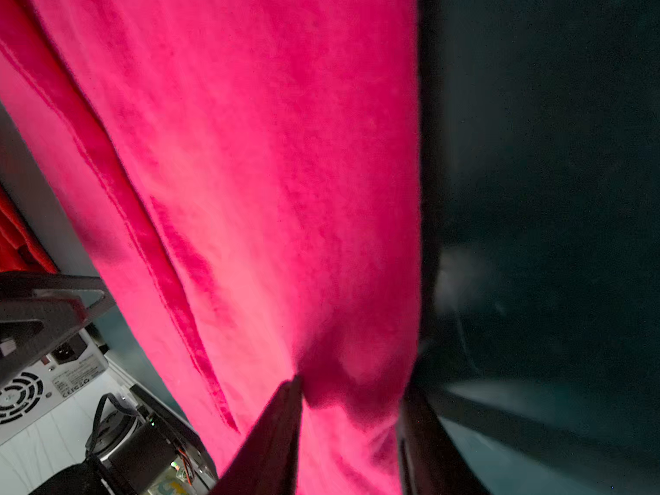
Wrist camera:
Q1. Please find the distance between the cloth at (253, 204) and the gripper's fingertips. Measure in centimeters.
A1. 6.5

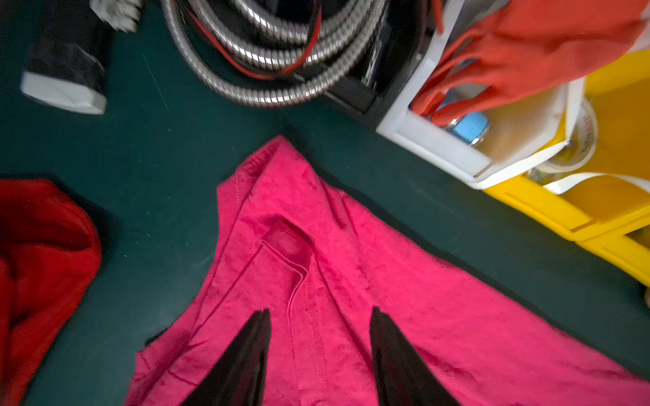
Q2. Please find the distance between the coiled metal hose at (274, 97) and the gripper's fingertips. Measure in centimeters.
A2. 15.7

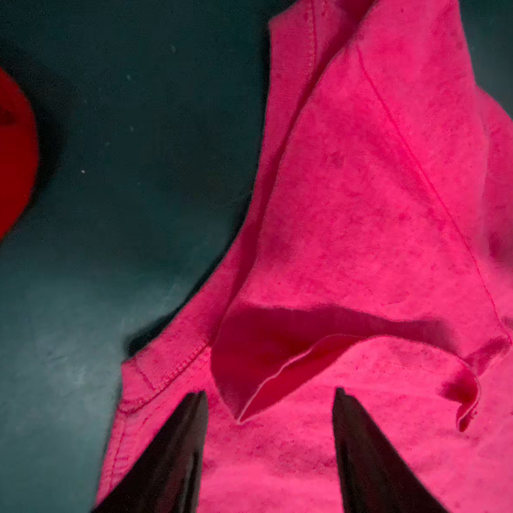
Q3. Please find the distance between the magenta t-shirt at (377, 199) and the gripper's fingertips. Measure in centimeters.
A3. 11.0

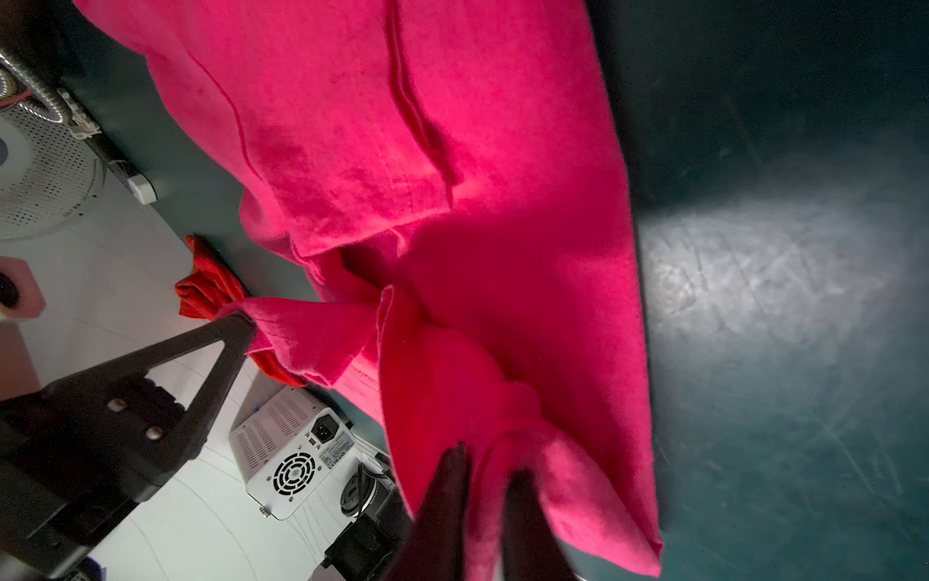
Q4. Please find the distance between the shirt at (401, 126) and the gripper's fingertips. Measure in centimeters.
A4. 10.0

